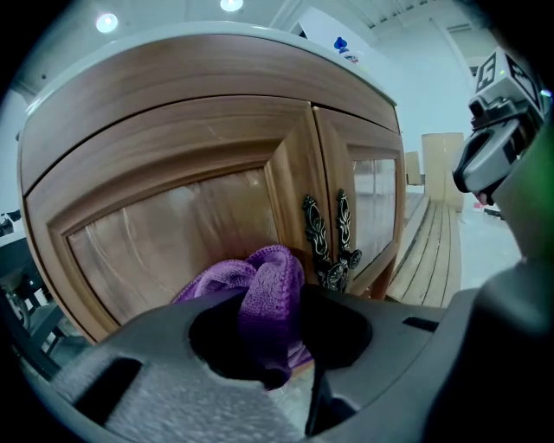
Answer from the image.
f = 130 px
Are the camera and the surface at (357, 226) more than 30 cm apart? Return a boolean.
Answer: False
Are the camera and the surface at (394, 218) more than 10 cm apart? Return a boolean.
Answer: True
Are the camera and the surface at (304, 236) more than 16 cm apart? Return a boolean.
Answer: False
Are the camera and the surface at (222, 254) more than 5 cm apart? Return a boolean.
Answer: True
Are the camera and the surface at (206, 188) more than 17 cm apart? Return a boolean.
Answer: False
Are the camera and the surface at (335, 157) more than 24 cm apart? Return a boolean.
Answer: False
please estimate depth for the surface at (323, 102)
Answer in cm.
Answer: 9.3 cm.
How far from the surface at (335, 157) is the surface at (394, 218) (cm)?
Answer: 24.2 cm.
